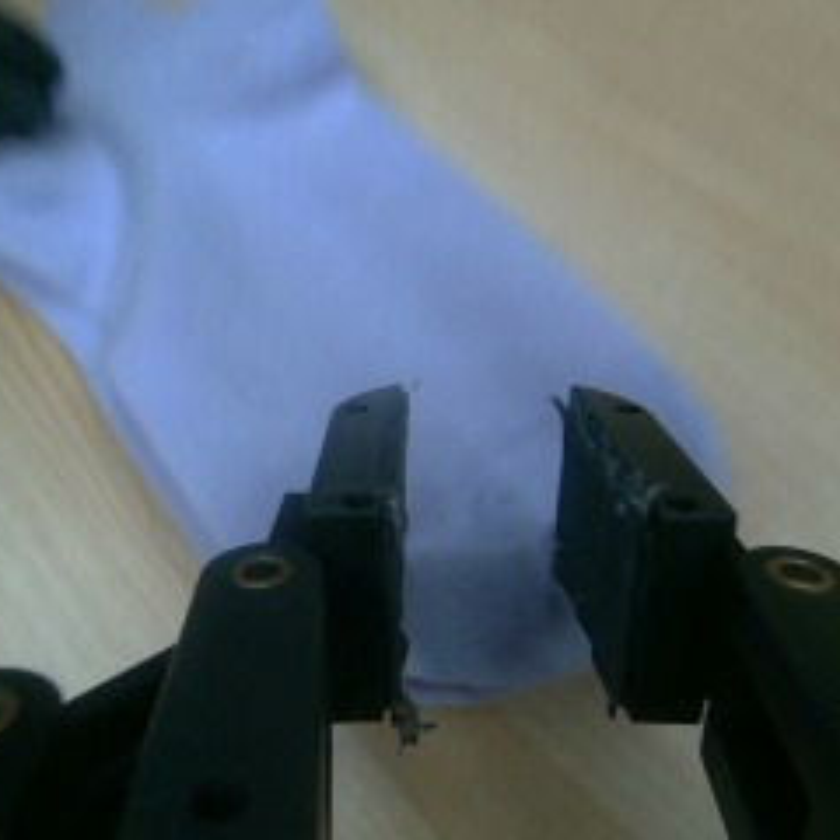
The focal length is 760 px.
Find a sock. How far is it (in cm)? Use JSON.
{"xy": [264, 264], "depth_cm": 16.2}
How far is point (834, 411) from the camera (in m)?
0.15
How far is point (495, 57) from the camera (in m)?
0.19
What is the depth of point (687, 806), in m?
0.13
